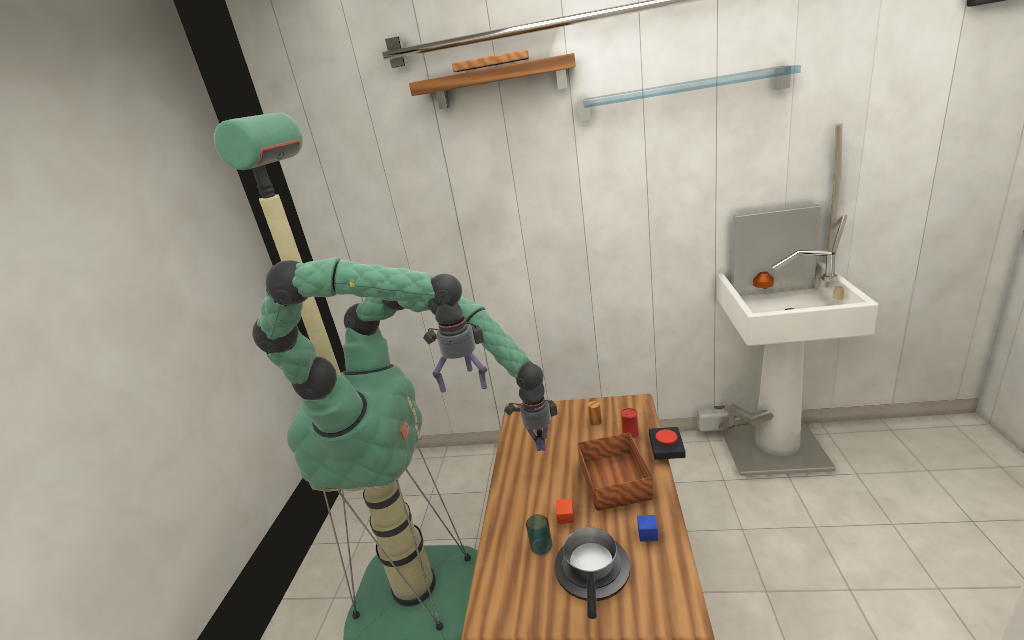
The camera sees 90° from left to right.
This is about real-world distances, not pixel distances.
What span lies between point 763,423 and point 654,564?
1500 millimetres

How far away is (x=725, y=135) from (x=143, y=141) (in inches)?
97.81

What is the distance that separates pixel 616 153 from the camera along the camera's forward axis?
2285mm

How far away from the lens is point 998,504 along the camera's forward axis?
2160mm

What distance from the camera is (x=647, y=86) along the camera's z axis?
7.076 ft

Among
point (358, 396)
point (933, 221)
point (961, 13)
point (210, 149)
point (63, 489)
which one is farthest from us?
point (210, 149)

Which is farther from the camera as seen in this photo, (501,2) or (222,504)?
(222,504)

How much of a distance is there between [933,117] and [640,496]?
199.5 centimetres

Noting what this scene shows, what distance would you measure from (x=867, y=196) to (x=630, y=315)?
1.152 metres

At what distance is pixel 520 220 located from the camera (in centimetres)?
246.0

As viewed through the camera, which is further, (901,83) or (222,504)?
(222,504)

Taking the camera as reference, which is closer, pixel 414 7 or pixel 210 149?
pixel 414 7

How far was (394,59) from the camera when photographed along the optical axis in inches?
84.39

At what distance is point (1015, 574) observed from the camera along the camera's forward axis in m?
1.889

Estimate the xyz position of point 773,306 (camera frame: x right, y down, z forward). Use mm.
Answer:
(1207, -62, 2364)

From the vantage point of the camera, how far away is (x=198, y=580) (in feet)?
7.302

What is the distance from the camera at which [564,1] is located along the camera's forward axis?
2.054 m

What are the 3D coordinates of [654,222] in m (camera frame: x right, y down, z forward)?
(0.668, -0.457, 2.401)

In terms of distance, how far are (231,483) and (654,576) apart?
2.081 meters

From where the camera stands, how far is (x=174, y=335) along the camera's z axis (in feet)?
7.318

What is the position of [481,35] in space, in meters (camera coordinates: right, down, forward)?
(-0.123, -1.144, 2.059)

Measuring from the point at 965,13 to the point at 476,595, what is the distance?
2.686 m

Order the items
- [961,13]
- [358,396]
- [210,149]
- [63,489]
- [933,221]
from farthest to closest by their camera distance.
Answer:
1. [210,149]
2. [933,221]
3. [961,13]
4. [63,489]
5. [358,396]
